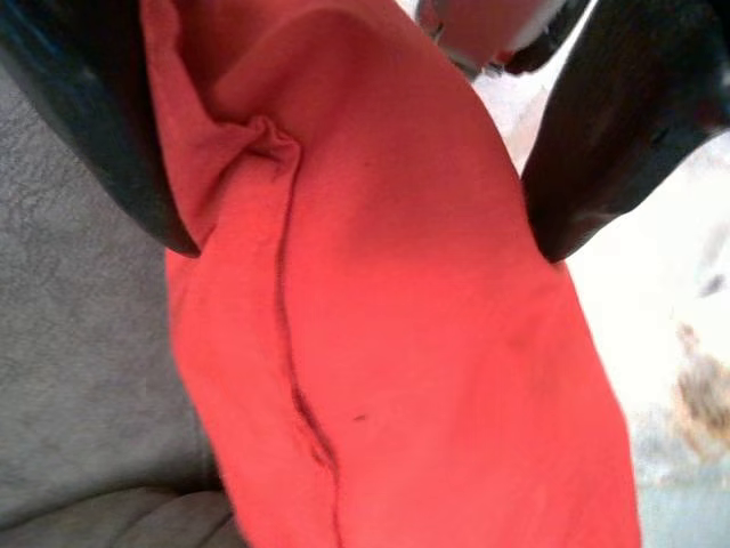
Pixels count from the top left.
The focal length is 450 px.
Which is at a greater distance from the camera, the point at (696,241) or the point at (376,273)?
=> point at (696,241)
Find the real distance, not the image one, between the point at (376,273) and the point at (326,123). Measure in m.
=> 0.026
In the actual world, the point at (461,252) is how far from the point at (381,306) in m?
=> 0.017
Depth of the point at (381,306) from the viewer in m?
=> 0.080
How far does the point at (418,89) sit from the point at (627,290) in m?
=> 0.652
